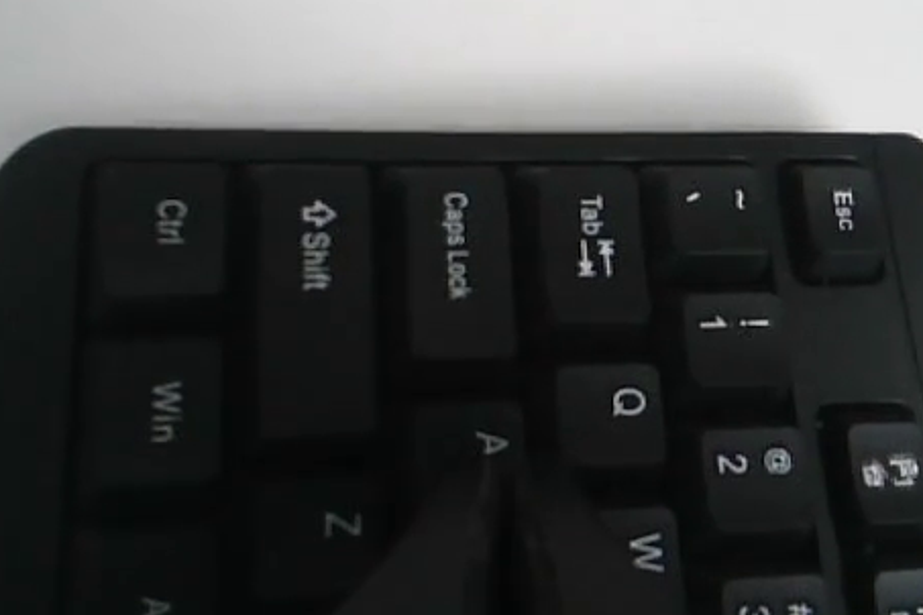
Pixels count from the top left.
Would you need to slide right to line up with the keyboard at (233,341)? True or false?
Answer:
false
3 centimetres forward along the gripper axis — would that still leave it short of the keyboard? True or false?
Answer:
false
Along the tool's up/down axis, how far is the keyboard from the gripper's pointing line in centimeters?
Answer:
up: 2.4
